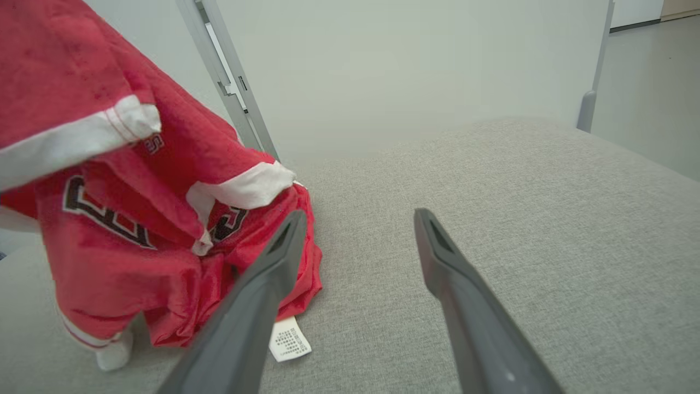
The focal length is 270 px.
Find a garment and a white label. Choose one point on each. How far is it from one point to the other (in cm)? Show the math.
Garment: at (139, 182), depth ≈ 17.3 cm
White label: at (290, 346), depth ≈ 18.7 cm
Gap in the image plane ≈ 14.8 cm
Depth gap = 18.7 − 17.3 = 1.4 cm
Total distance = √(gap in the image plane² + depth gap²) = √(14.8² + 1.4²) = 14.9 cm
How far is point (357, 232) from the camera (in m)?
0.274
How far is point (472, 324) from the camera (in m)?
0.066
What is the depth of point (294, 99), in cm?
70.4
